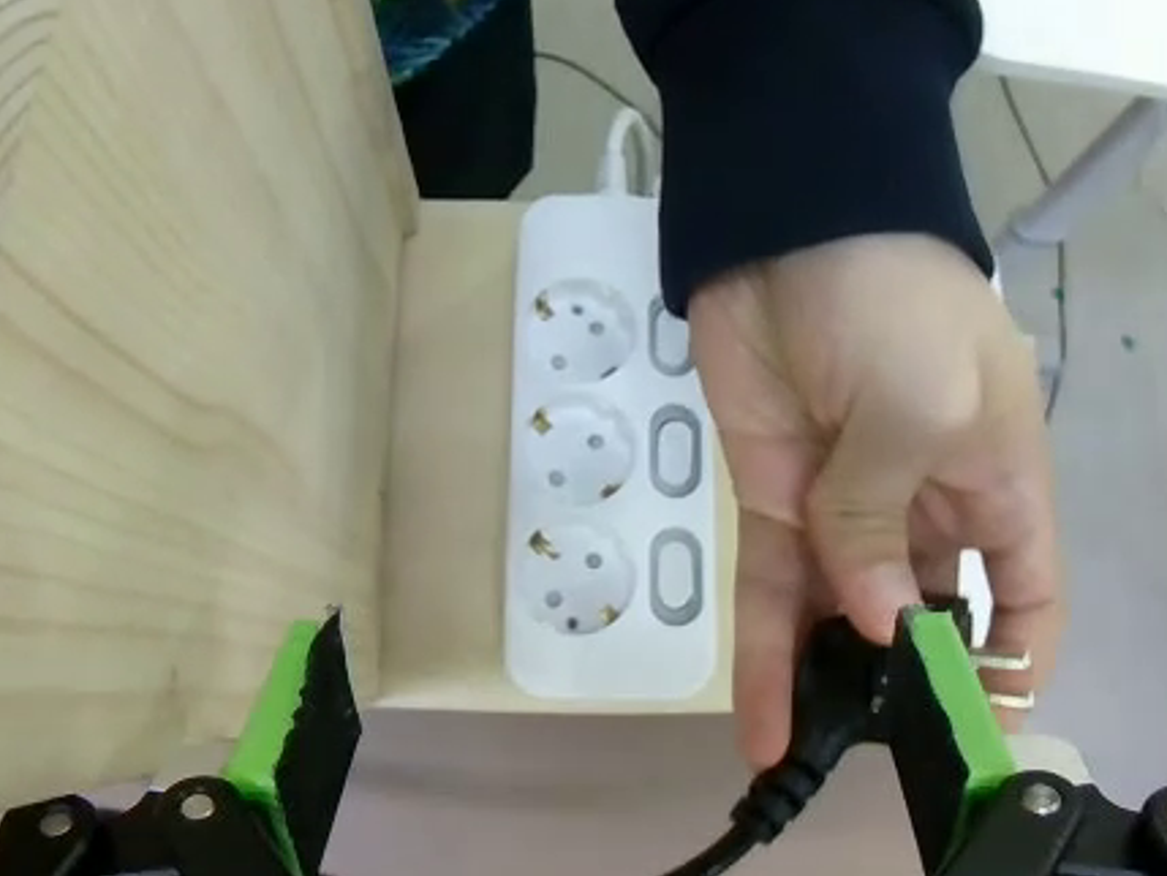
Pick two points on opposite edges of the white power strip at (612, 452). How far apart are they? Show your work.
Actual size ≈ 17.9 cm
Endpoints: (612, 197), (612, 700)
Size in the image = 700 − 197 = 503 px
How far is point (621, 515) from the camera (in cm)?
32.2
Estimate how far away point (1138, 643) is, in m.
1.323
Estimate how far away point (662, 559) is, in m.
0.318
